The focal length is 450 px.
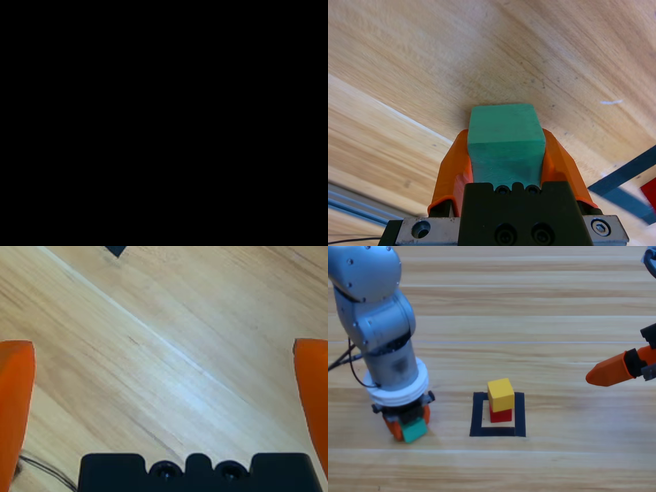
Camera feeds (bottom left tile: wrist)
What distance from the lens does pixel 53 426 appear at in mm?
355

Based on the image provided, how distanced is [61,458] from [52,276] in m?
0.14

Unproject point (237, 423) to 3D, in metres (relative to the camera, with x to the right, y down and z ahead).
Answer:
(0.051, 0.037, 0.321)

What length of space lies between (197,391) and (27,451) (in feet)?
0.48

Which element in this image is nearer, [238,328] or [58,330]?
[238,328]

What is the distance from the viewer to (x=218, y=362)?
1.054ft

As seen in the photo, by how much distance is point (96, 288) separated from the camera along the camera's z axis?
340 mm

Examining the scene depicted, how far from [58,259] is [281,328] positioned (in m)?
0.18

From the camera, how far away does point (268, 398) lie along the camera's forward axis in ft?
1.03

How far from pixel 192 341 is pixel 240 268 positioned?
6.1 cm

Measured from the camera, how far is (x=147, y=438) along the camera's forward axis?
337mm

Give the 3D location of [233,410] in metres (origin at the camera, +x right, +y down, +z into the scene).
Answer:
(0.049, 0.029, 0.321)

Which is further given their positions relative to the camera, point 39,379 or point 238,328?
point 39,379

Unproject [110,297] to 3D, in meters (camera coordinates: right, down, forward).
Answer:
(-0.040, -0.055, 0.337)

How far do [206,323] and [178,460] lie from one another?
100 millimetres

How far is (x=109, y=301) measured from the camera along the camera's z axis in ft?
1.11

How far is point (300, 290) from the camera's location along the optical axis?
0.30 meters

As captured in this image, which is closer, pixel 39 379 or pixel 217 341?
pixel 217 341

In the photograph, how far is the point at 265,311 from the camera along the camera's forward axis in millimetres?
311

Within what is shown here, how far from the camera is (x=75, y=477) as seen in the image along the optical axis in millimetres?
352

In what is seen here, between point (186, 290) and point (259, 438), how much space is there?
4.54 inches
